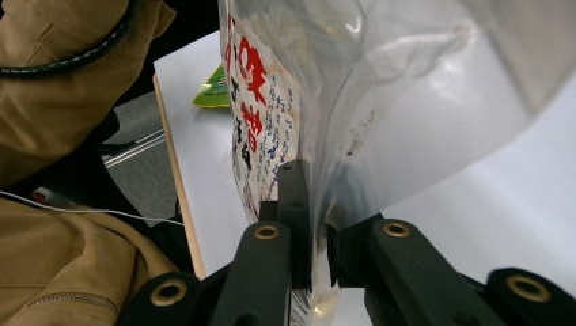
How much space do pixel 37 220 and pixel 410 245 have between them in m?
0.384

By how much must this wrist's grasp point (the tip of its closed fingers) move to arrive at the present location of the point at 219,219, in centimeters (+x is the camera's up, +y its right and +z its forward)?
(-5.1, -7.8, 18.8)

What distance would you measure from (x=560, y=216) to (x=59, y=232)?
461 millimetres

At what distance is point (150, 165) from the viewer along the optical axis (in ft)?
4.306

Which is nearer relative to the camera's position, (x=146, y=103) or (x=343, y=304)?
(x=343, y=304)

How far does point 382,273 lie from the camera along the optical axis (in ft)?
0.209

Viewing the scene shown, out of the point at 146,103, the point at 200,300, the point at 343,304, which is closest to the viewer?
the point at 200,300

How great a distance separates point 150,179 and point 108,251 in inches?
41.57

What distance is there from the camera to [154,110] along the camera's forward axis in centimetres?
153.2

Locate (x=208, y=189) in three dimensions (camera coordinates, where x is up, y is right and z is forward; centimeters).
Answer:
(-2.9, -8.7, 32.5)

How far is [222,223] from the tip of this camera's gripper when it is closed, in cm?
20.6

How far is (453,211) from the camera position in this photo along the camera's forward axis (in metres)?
0.248

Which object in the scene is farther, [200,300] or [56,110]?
[56,110]

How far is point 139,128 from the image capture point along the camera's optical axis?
1.480 meters

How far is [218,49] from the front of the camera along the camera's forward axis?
468 millimetres

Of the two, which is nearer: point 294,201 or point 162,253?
point 294,201

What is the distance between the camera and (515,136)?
25.2 cm

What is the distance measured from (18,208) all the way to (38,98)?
0.394 feet

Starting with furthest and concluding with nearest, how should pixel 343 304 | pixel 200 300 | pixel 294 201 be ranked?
pixel 343 304
pixel 294 201
pixel 200 300

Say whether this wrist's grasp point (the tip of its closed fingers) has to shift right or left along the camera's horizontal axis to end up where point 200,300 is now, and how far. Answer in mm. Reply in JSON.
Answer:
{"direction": "left", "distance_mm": 25}

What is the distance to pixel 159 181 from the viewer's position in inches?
49.29

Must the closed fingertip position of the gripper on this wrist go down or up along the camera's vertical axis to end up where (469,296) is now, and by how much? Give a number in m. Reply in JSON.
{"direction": "down", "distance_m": 0.016}

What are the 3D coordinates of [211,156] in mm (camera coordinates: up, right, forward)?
(7, -90, 349)

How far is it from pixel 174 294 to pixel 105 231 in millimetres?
323

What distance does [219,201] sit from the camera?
312mm

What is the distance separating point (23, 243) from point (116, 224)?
0.277 ft

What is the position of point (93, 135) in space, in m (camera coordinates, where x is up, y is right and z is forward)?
(0.040, -0.278, 0.420)
